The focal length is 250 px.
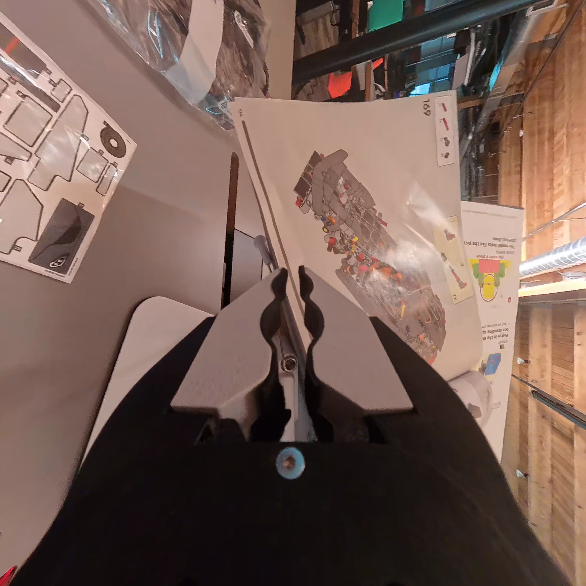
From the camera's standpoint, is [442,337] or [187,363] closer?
[187,363]

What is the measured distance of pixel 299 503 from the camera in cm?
4.4

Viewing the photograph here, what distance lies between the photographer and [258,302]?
4.02 inches

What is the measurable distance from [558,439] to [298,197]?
19.727 feet

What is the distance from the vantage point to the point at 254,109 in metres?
0.165

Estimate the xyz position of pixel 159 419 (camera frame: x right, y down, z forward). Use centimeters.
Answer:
(-3.3, 3.1, 6.1)

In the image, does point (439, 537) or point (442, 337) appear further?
point (442, 337)

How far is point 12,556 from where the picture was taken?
17.4cm

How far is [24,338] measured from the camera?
6.95 inches

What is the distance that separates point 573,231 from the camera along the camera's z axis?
134.14 inches

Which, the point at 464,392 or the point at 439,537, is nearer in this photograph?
the point at 439,537

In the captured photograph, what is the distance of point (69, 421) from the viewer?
0.203 m

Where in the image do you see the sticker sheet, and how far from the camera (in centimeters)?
(54, 164), 18.8 centimeters

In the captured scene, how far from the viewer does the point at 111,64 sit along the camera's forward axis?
0.727 feet

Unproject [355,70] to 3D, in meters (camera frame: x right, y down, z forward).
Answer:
(0.423, -1.515, 1.673)

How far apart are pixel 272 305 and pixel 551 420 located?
608.4 centimetres

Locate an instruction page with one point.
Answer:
[364,222]

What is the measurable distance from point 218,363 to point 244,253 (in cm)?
36.4

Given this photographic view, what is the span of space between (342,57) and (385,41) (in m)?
0.104
